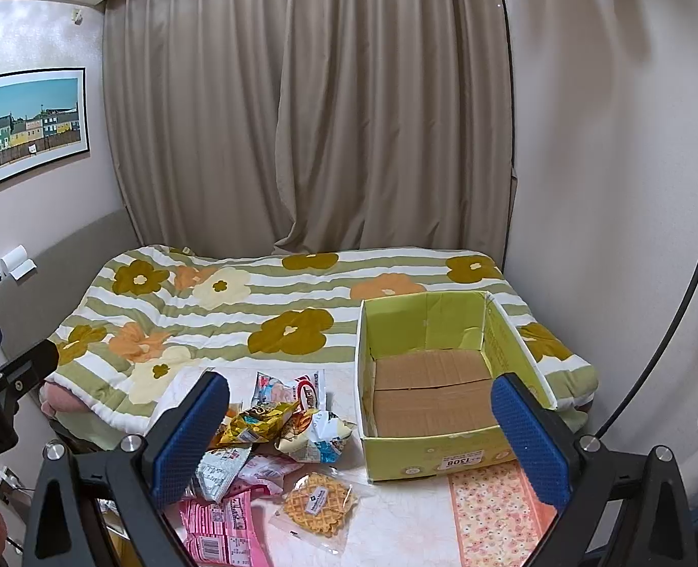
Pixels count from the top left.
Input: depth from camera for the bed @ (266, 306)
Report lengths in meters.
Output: 1.18 meters
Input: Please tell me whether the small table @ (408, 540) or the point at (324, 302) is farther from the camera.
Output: the point at (324, 302)
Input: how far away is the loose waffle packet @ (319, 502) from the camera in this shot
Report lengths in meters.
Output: 0.33 meters
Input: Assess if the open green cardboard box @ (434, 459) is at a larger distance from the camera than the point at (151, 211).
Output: no
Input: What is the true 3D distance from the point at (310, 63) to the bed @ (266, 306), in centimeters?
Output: 112 centimeters
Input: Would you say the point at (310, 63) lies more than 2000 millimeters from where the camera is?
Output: no
